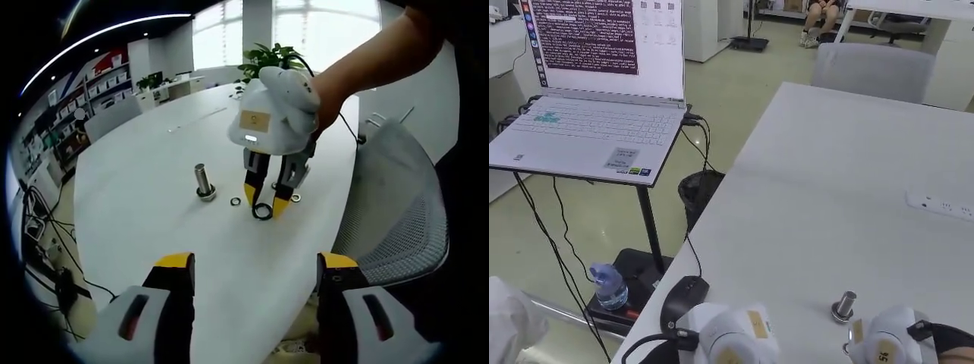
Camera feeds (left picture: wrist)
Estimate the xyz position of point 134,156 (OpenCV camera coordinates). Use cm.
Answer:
(-38.3, -9.6, 41.6)

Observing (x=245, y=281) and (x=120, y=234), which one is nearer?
(x=245, y=281)

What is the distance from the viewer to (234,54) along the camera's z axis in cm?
263.0

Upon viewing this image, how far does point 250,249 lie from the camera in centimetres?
21.7

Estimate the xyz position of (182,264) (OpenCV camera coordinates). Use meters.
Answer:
(-0.045, 0.051, 0.089)

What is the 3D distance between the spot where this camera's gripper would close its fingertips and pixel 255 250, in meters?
0.106

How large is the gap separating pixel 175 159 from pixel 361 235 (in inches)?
17.72

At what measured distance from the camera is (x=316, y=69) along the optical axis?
6.258 ft

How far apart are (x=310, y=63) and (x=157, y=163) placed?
2705 millimetres

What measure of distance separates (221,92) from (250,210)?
3.545ft

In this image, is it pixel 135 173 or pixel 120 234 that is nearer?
pixel 120 234

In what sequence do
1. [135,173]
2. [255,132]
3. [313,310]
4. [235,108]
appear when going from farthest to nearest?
[235,108] > [135,173] > [313,310] > [255,132]

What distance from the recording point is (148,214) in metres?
0.256

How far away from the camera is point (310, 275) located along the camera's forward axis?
18.4 centimetres

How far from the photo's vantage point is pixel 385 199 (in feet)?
0.739

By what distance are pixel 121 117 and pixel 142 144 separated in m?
0.622

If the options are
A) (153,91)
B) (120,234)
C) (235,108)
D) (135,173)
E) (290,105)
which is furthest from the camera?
(153,91)

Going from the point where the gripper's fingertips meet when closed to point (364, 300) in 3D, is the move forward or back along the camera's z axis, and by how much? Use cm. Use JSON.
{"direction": "back", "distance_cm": 6.9}

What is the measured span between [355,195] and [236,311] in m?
0.312

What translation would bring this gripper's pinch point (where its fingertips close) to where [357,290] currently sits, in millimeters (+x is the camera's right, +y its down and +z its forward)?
(51, -5, -60)

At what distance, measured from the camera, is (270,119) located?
11.4 cm

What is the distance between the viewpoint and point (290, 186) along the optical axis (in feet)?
0.681

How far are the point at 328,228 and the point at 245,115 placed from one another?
216mm

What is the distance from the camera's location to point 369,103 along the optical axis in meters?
1.698

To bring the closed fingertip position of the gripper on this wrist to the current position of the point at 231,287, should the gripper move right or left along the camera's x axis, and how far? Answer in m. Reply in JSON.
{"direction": "left", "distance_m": 0.029}

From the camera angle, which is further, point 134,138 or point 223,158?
point 134,138

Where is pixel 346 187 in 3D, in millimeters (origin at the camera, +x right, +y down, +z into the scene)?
(207, 4, 304)
